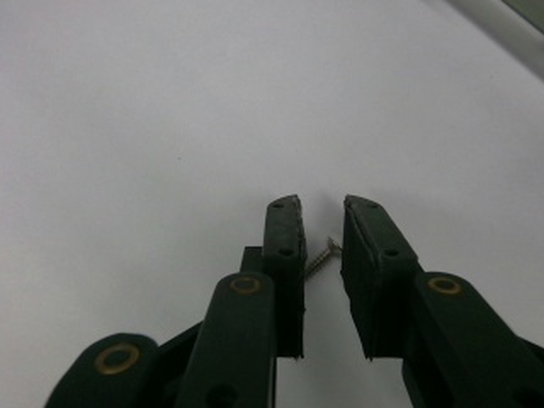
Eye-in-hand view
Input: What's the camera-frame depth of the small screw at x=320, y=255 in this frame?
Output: Measured from the camera, the small screw at x=320, y=255 is 11.4 centimeters away.
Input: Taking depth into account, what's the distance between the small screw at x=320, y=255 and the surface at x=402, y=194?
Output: The small screw at x=320, y=255 and the surface at x=402, y=194 sit about 3.2 centimeters from each other.
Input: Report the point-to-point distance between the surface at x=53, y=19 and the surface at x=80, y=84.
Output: In the real scene, the surface at x=53, y=19 and the surface at x=80, y=84 are separated by 2.8 centimeters, point to point.
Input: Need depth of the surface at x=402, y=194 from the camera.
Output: The image puts the surface at x=402, y=194 at a depth of 11.5 centimeters.
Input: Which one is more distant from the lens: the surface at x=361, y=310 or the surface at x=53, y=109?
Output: For the surface at x=361, y=310 versus the surface at x=53, y=109, the deeper object is the surface at x=53, y=109.
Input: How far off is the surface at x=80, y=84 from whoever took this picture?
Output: The distance between the lens and the surface at x=80, y=84 is 13.2 centimeters.
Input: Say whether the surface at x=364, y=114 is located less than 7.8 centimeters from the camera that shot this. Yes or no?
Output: no
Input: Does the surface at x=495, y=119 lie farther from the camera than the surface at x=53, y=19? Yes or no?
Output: no
